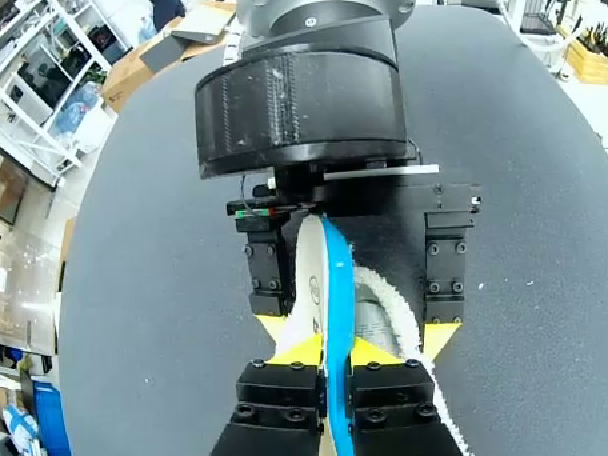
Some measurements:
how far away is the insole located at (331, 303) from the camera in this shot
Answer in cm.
About 9.8 cm.
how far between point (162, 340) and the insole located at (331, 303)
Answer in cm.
About 18.7 cm.
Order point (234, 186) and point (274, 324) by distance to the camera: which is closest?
Point (274, 324).
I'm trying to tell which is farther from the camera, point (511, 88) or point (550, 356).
Point (511, 88).
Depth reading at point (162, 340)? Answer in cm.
About 20.8 cm.
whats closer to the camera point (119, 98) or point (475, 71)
Point (475, 71).
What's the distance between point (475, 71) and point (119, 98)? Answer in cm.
About 164.6 cm.
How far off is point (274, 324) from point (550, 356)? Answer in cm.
About 18.7 cm.
